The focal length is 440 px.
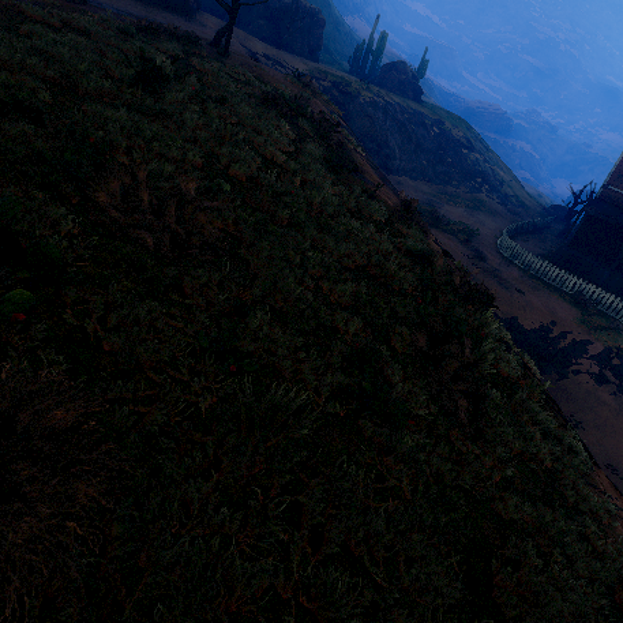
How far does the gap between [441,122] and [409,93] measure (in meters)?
5.28

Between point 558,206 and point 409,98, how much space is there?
18773 millimetres

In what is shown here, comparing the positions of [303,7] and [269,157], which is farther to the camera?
[303,7]

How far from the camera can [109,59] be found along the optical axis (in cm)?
832

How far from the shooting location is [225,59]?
621 inches

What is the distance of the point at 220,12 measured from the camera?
4081 centimetres

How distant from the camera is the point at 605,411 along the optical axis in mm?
16448

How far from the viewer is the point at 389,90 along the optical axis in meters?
44.5

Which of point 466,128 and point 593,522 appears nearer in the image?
point 593,522

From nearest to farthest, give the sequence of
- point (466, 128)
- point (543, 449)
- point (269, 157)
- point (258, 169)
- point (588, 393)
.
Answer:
point (543, 449) < point (258, 169) < point (269, 157) < point (588, 393) < point (466, 128)

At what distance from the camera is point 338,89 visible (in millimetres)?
34738

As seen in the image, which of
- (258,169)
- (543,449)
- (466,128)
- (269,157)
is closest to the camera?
(543,449)

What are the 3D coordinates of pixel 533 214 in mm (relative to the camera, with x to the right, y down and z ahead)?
(21955, -9523, 41382)

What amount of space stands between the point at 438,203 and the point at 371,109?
390 inches

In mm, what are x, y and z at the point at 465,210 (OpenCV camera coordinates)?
(12139, -7882, 33372)

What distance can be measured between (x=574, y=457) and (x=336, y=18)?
74679mm

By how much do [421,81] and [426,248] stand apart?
80.5m

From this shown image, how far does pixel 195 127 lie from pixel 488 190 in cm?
3843

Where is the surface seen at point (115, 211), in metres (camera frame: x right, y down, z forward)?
(-1.64, -0.84, 3.88)

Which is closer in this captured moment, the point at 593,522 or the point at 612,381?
the point at 593,522

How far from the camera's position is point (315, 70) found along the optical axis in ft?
115

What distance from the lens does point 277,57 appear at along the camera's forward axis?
108 feet

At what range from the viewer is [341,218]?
7.59 meters
